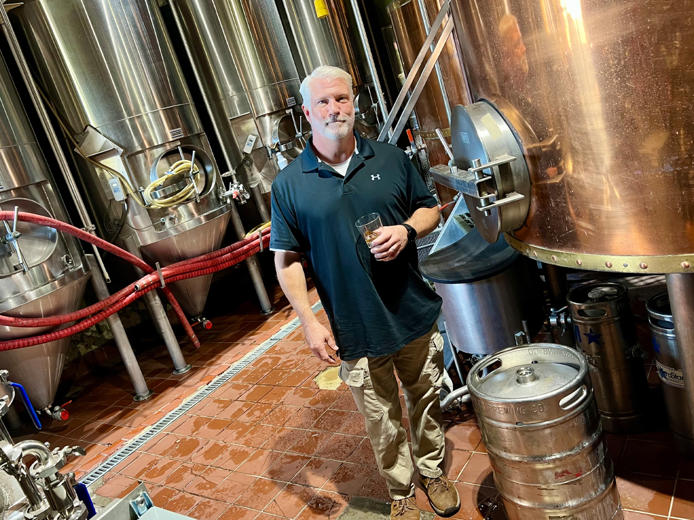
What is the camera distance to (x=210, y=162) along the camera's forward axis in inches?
202

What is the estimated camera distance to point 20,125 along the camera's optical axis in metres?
4.17

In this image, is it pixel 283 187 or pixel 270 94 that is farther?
pixel 270 94

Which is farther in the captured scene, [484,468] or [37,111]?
[37,111]

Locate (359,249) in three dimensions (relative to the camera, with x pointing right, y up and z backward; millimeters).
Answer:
(47, 42, -2236)

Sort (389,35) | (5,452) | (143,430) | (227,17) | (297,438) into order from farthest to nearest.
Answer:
(389,35) → (227,17) → (143,430) → (297,438) → (5,452)

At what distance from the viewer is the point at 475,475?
2689 mm

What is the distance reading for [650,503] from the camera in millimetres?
2283

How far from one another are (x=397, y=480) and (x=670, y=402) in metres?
1.16

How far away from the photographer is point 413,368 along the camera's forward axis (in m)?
2.46

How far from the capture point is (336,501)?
2782mm

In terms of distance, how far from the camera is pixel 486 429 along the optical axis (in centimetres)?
213

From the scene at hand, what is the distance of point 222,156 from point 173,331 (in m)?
2.01

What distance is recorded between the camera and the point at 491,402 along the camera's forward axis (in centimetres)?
203

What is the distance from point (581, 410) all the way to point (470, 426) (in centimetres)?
112

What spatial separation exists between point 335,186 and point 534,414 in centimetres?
108

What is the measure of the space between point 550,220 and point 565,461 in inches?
33.2

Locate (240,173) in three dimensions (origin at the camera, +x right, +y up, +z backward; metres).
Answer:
(-1.09, 0.88, -5.81)

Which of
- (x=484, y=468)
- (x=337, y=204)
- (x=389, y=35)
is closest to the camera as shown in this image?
(x=337, y=204)

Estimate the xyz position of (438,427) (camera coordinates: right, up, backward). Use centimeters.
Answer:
(40, -74, -257)

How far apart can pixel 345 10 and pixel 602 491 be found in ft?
20.4

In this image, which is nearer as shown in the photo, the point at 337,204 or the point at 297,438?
the point at 337,204

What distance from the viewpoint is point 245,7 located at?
18.2 ft
